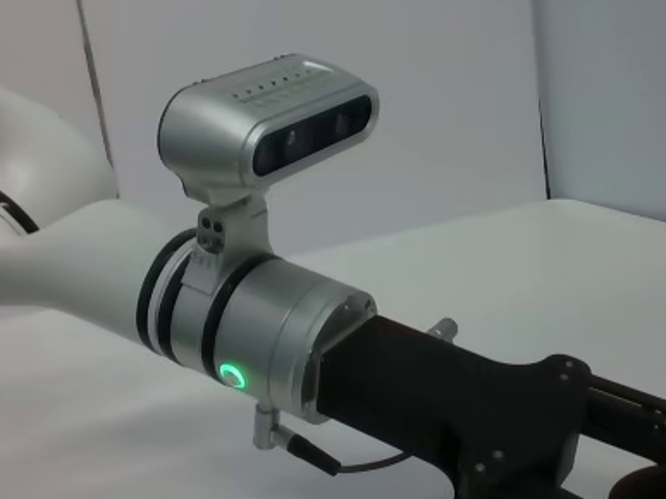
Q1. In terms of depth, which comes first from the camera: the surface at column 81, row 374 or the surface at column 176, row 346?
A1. the surface at column 176, row 346

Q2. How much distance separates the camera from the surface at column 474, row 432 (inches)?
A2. about 14in

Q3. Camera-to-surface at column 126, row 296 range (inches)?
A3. about 17in

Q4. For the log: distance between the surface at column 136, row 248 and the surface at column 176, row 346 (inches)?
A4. about 2in

